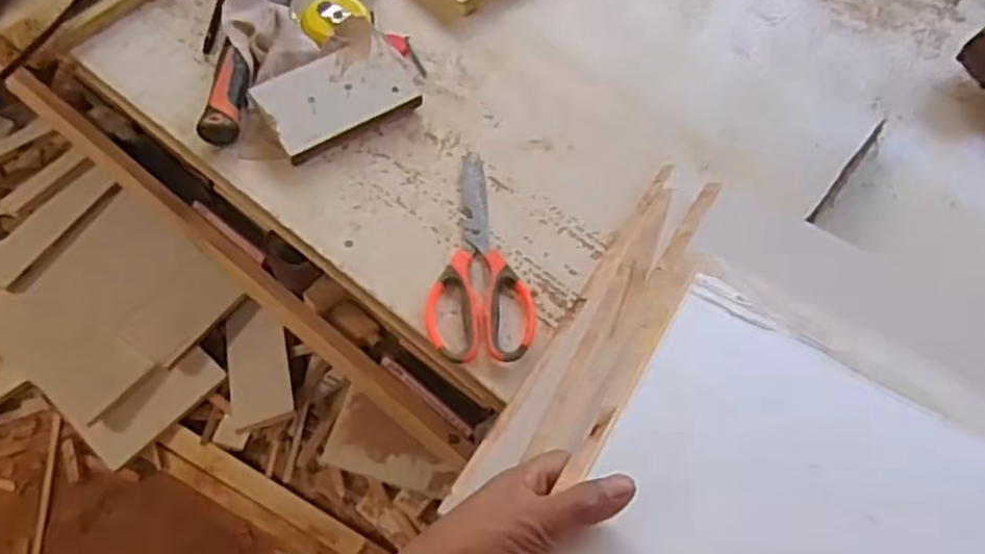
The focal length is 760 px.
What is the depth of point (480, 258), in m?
0.633
